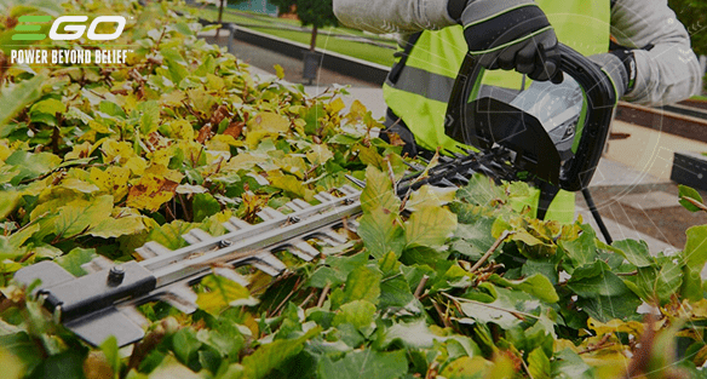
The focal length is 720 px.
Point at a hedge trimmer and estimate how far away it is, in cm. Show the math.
Location: (315, 223)
Endpoints: (53, 315), (610, 102)
Size in the image = √((610 − 53)² + (315 − 102)²) = 596 px
True size ≈ 66.0 cm
Distance from the camera = focal length × true size ÷ size in the image = 720 × 66.0 ÷ 596 = 79.7 cm
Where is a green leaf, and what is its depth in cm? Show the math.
Location: (596, 281)
Endpoints: (570, 279), (625, 285)
Size in the image = √((625 − 570)² + (285 − 279)²) = 55 px
True size ≈ 6.2 cm
Distance from the camera = focal length × true size ÷ size in the image = 720 × 6.2 ÷ 55 = 81.2 cm
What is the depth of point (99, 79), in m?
1.489
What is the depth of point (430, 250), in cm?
83.4
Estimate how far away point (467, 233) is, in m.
0.879
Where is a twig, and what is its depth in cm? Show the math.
Location: (496, 308)
Endpoints: (442, 293), (539, 319)
Size in the image = √((539 − 442)² + (319 − 293)²) = 100 px
True size ≈ 10.2 cm
Distance from the camera = focal length × true size ÷ size in the image = 720 × 10.2 ÷ 100 = 73.4 cm
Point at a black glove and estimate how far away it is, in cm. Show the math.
Location: (619, 69)
Endpoints: (608, 52), (630, 91)
Size in the image = √((630 − 608)² + (91 − 52)²) = 45 px
True size ≈ 7.2 cm
Distance from the camera = focal length × true size ÷ size in the image = 720 × 7.2 ÷ 45 = 115.2 cm
